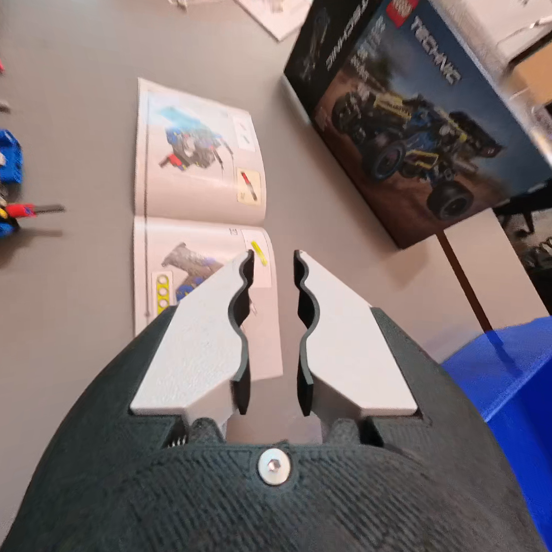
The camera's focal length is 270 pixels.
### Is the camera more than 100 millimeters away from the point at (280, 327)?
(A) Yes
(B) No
A

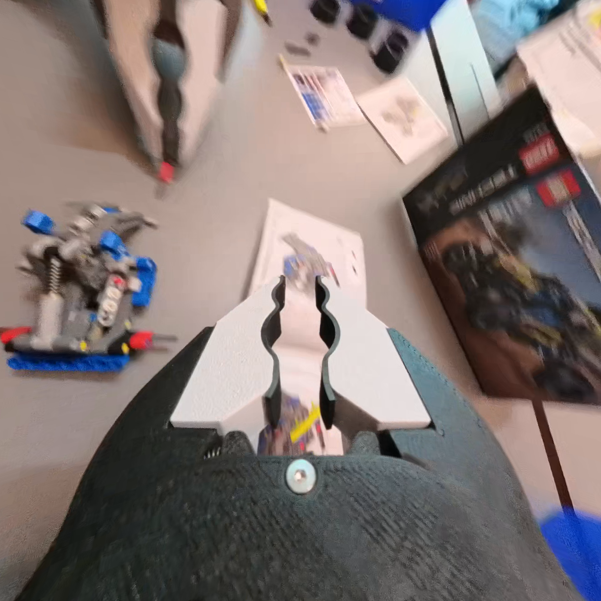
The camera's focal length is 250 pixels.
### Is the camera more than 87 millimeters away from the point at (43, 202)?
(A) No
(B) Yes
B

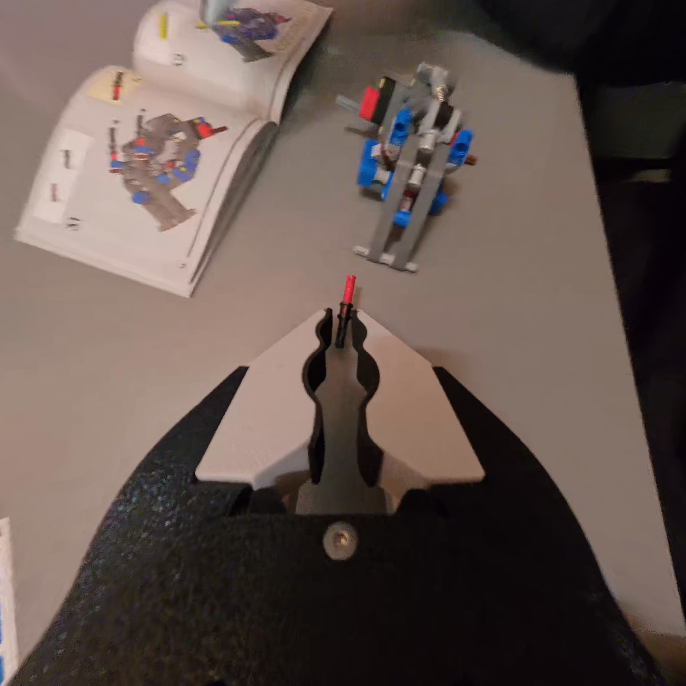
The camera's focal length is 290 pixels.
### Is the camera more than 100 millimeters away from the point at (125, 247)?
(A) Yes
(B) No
A

